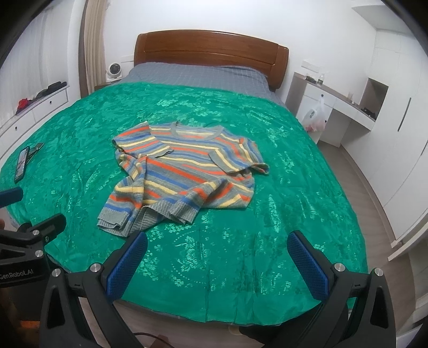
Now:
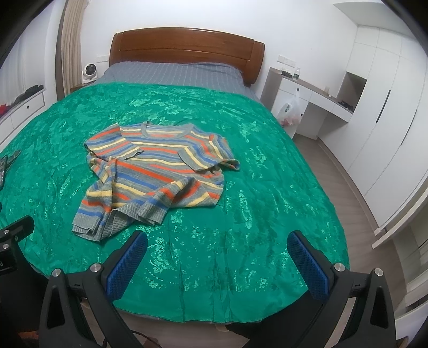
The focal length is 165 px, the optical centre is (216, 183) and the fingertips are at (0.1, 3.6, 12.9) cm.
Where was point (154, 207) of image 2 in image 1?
[186, 206]
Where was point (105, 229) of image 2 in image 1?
[134, 225]
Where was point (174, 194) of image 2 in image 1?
[207, 194]
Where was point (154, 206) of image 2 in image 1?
[186, 205]
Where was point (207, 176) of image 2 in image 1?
[238, 179]
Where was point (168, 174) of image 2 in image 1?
[200, 175]
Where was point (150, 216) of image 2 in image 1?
[181, 215]
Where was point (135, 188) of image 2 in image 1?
[166, 186]
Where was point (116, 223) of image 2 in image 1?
[145, 220]
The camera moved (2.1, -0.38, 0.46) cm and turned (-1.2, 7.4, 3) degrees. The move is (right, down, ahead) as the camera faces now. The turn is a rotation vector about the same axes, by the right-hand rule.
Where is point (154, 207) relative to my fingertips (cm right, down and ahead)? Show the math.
Match in image 1: (186, 206)
Lens distortion: too large to triangulate
Depth ≈ 26.4 cm
Right of the camera ≈ -10.5 cm
Down from the camera ≈ 4.1 cm
Offset = (right, down, depth) - fingertips = (-10.5, 4.1, 26.4) - (0.1, 3.6, 12.9) = (-10.6, 0.5, 13.5) cm
Between the fingers? no
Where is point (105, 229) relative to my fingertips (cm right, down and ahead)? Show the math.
Match in image 1: (134, 225)
Lens distortion: too large to triangulate
Depth ≈ 22.2 cm
Right of the camera ≈ -18.5 cm
Down from the camera ≈ 7.6 cm
Offset = (right, down, depth) - fingertips = (-18.5, 7.6, 22.2) - (0.1, 3.6, 12.9) = (-18.6, 4.0, 9.3) cm
Between the fingers? no
